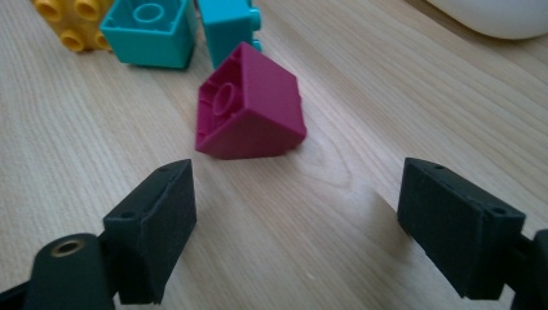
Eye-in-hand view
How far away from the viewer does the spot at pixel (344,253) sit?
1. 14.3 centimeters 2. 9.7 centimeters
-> 2
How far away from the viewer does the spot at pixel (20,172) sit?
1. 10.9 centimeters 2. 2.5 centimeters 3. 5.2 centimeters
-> 1
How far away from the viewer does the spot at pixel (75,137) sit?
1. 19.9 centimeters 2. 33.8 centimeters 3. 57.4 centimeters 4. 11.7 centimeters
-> 4
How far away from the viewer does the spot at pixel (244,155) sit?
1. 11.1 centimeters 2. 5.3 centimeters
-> 1
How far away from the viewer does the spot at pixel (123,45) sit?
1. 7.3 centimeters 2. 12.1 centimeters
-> 2
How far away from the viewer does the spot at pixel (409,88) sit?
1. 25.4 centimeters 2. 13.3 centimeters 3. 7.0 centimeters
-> 2
